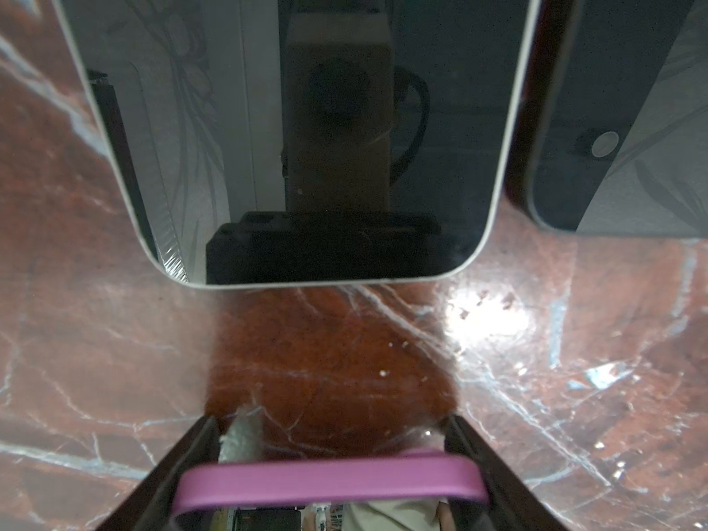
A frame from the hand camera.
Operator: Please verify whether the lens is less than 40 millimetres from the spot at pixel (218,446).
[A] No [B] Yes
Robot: A
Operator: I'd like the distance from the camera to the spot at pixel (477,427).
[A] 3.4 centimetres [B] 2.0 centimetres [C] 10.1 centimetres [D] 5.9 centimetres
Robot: C
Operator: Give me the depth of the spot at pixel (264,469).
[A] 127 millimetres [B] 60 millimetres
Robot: B
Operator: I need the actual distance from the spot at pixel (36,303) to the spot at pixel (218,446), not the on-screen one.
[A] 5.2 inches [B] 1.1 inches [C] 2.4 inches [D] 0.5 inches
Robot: C
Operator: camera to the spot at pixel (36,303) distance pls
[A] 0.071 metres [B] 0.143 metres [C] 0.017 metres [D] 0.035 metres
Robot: A
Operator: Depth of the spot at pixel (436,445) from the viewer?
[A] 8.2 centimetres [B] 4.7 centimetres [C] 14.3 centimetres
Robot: A
